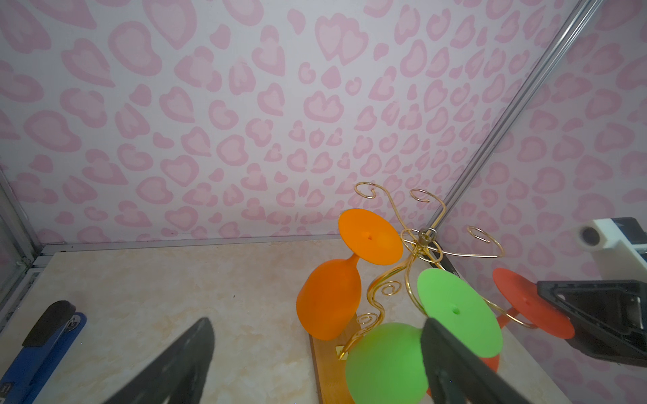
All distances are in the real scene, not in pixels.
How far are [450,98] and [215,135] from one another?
620mm

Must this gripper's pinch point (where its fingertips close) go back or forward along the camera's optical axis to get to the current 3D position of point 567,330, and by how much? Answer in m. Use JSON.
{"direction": "forward", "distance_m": 0.123}

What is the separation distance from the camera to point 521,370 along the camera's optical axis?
1.865ft

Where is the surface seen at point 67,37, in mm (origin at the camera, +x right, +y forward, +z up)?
(-374, 342, 234)

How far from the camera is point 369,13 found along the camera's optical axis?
1.497 ft

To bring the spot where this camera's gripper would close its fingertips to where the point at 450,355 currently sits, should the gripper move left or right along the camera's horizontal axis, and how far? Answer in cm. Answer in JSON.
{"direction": "right", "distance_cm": 4.5}

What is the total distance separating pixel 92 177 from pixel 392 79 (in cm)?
68.5

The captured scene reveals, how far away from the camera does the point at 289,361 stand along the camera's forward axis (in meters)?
0.444

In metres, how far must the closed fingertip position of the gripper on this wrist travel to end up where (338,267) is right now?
0.202

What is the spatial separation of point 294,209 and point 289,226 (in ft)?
0.207

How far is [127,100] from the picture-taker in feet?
1.338

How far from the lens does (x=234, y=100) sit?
465mm

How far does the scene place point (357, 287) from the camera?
294mm

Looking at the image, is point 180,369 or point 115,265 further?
point 115,265

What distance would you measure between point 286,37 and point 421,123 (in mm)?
423

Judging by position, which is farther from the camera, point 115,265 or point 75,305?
point 115,265

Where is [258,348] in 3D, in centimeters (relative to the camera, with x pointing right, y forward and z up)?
(-11.2, 44.7, -27.1)

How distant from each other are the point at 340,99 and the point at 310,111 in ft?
0.253

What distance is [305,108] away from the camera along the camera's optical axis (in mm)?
522

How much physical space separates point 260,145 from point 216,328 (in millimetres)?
377

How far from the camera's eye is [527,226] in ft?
2.233

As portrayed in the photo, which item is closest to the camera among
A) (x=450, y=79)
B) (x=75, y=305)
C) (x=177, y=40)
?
(x=177, y=40)

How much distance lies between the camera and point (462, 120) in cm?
68.4

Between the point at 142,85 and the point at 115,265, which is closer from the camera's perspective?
the point at 142,85

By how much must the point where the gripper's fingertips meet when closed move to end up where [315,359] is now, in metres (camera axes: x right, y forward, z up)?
(0.003, 0.349, -0.237)

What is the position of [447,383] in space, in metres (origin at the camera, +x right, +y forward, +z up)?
(0.046, 0.079, -0.059)

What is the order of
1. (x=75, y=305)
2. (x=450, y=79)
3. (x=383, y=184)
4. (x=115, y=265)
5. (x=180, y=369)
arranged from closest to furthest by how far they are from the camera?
(x=180, y=369) → (x=75, y=305) → (x=115, y=265) → (x=450, y=79) → (x=383, y=184)
